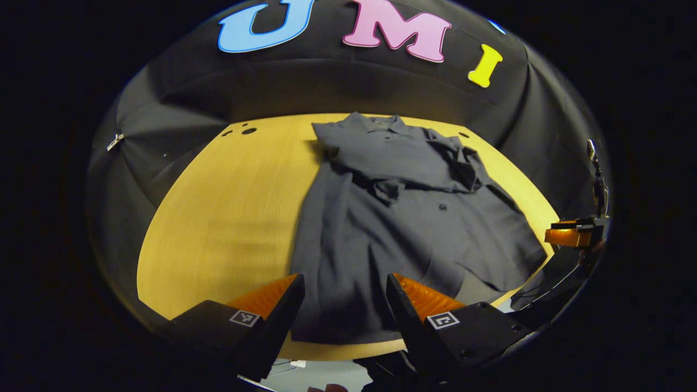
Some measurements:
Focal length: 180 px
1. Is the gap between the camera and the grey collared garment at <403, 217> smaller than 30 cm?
Yes.
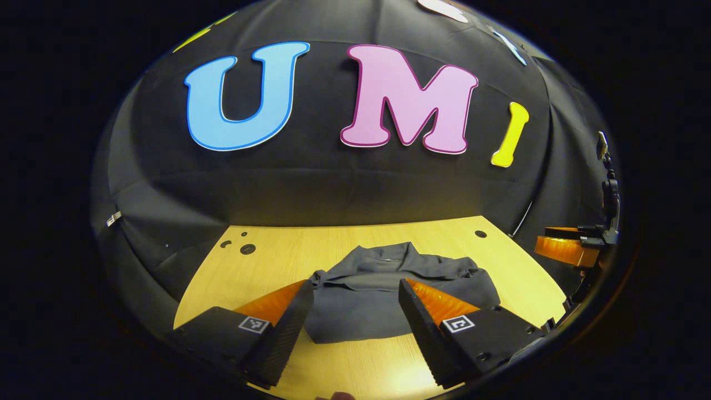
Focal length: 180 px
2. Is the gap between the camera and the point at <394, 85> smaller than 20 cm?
No.
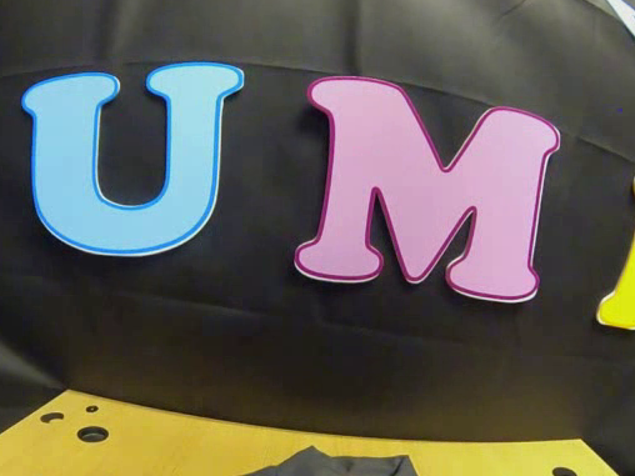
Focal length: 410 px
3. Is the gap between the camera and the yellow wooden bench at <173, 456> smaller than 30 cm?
No.
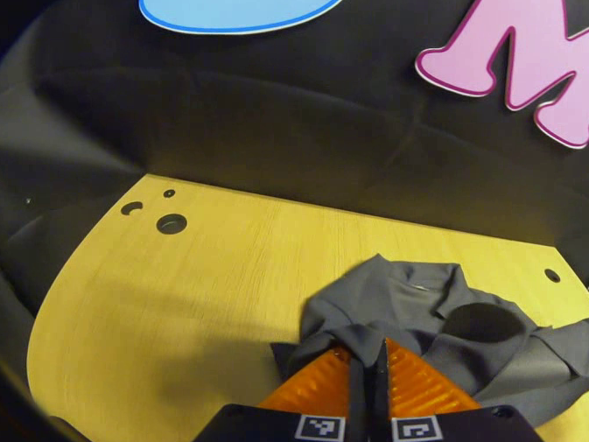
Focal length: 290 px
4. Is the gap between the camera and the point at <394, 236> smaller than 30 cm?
No.
